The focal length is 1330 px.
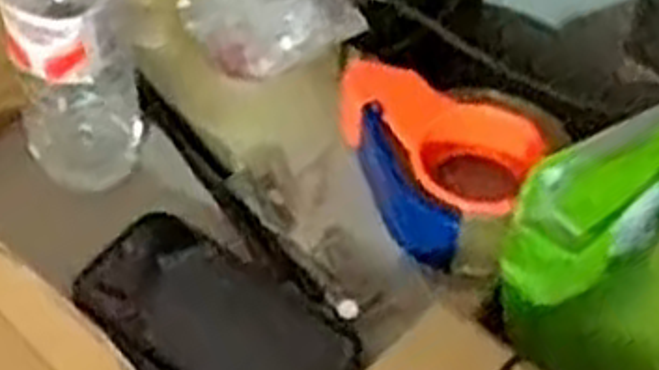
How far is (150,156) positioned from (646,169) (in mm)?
311

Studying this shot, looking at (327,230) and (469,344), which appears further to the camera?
(327,230)

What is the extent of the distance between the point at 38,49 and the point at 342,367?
9.88 inches

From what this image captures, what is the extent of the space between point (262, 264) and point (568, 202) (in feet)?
0.59

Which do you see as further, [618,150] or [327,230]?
[327,230]

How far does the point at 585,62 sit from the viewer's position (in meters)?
0.97

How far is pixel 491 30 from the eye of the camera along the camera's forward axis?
1.02 metres

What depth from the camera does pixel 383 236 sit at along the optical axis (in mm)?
818

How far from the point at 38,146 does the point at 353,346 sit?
23.7cm

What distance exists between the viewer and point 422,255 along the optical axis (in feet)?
2.64

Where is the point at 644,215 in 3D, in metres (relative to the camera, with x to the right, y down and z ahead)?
(0.164, 0.016, 0.715)

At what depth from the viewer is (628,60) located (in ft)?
3.11

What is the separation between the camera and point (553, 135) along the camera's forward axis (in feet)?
2.62

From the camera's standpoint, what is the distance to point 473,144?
2.624 ft

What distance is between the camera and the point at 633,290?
81.9cm

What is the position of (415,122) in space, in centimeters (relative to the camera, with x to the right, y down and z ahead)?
(5.1, -3.8, 80.4)

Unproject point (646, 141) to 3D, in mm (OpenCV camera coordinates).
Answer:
(162, -23, 699)

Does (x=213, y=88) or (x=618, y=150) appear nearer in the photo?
(x=618, y=150)

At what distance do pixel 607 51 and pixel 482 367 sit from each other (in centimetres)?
34.1

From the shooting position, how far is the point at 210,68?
0.86 m

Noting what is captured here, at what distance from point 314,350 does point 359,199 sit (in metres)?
0.10
